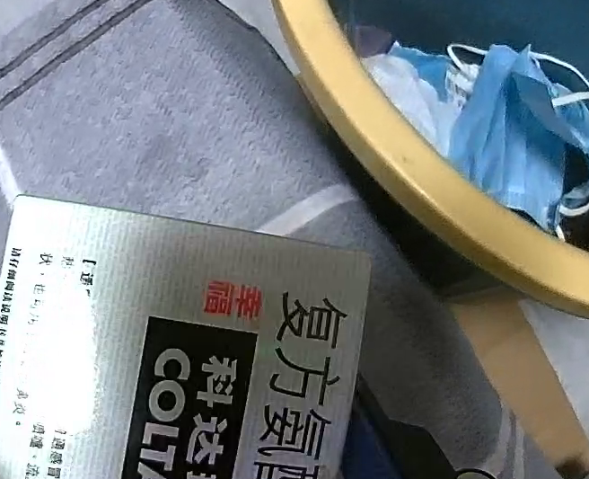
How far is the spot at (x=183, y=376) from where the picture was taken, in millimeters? 93 millimeters
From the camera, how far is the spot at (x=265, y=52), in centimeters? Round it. 22 centimeters
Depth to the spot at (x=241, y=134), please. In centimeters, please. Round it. 20 centimeters
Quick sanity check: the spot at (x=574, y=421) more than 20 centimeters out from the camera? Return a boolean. true
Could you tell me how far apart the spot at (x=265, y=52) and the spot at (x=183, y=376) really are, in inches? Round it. 7 inches
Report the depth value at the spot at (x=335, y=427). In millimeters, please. 96 millimeters
